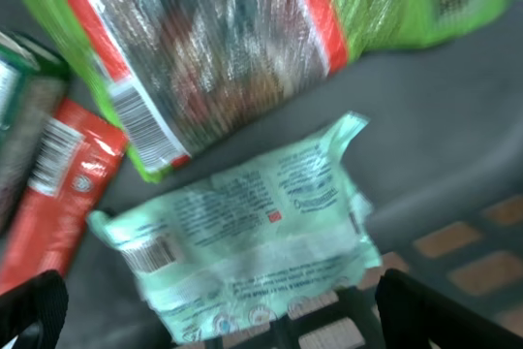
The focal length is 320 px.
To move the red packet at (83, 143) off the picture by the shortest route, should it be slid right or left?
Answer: left
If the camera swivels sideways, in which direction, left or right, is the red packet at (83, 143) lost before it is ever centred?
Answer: right
